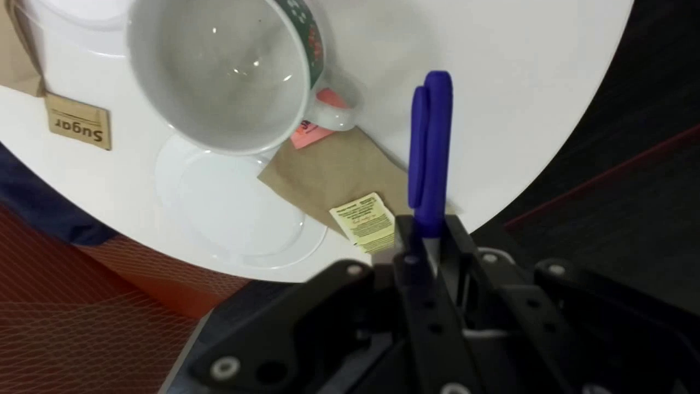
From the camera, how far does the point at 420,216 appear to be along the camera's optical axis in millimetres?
154

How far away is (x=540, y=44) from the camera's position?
295mm

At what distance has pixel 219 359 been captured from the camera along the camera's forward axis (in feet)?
0.281

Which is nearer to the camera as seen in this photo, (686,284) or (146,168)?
(146,168)

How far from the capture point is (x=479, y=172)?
0.362m

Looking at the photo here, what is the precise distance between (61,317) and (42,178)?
57.6 cm

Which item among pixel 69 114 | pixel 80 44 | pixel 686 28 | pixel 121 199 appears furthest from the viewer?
pixel 686 28

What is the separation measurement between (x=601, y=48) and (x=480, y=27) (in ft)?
0.289

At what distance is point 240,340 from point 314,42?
20.9 centimetres

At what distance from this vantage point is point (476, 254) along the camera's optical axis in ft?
0.425

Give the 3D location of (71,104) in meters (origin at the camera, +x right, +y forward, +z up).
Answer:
(-0.270, 0.385, 0.090)

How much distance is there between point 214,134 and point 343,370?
224 millimetres

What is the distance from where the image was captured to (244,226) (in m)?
0.438

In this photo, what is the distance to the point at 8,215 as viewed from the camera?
0.831m

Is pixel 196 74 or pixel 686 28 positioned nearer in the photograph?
pixel 196 74

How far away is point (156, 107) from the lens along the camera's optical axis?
0.888 ft

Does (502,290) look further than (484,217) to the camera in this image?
No

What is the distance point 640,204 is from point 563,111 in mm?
1086

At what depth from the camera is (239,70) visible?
0.327 m

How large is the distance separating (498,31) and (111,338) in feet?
3.377

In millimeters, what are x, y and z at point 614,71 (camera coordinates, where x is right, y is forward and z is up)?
(639, 979, 308)

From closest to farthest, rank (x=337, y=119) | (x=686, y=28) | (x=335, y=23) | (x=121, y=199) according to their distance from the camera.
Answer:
1. (x=337, y=119)
2. (x=335, y=23)
3. (x=121, y=199)
4. (x=686, y=28)

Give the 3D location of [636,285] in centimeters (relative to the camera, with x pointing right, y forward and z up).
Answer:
(94.6, 134.2, -29.1)
